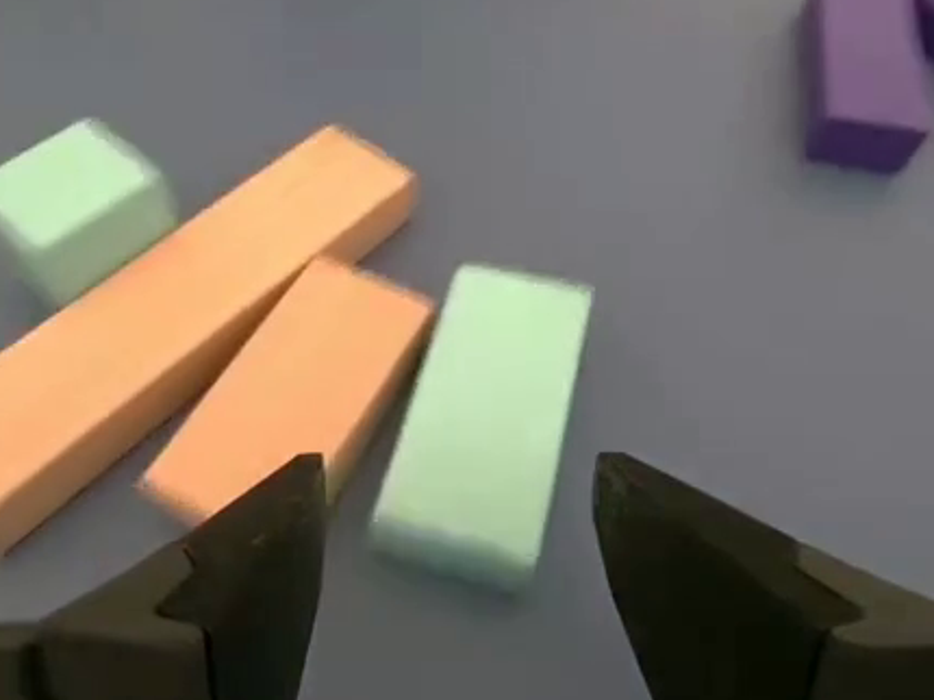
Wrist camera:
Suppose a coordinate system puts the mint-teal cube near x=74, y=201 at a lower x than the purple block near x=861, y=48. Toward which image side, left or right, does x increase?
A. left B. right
B
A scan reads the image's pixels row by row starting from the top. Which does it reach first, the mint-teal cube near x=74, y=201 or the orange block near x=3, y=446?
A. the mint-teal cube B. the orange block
A
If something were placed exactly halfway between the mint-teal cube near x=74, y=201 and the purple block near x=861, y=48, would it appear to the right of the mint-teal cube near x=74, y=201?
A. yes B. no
A
